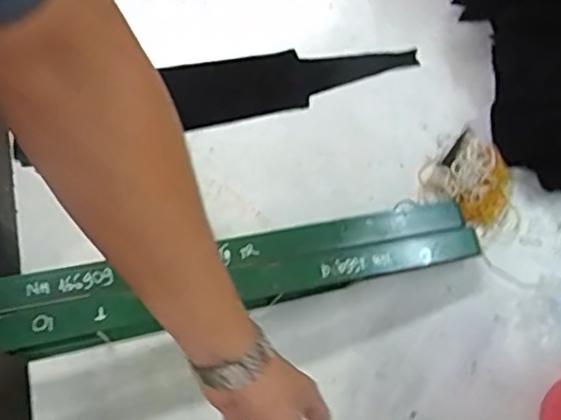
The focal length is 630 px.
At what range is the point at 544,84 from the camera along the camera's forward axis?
73.3 centimetres

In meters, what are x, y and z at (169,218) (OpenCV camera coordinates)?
(-0.068, 0.005, 0.384)

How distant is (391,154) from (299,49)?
7.02 inches

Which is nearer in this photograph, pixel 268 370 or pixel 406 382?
pixel 268 370

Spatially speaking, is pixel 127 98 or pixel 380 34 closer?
pixel 127 98

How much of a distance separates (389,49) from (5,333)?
1.803ft

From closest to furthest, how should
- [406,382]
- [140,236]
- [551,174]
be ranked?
[140,236] → [406,382] → [551,174]

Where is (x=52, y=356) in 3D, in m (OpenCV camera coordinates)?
(-0.239, 0.154, 0.650)

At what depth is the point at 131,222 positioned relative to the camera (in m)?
0.384

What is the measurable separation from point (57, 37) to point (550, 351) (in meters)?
0.587

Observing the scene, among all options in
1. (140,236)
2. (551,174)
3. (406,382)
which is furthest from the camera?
(551,174)

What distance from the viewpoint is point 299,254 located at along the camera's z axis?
630 mm

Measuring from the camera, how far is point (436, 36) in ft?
2.609

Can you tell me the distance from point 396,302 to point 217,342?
318 millimetres

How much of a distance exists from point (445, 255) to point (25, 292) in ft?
1.381

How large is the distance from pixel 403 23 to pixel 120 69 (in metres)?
0.541

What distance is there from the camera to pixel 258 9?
0.798 m

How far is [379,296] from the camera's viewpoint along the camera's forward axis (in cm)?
71.1

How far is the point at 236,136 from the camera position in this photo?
2.430 feet

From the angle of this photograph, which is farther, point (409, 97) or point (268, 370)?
point (409, 97)

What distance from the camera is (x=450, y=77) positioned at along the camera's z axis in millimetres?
778

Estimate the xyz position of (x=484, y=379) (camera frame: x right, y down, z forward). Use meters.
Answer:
(0.215, 0.179, 0.665)

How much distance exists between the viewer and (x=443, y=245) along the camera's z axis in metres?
0.672
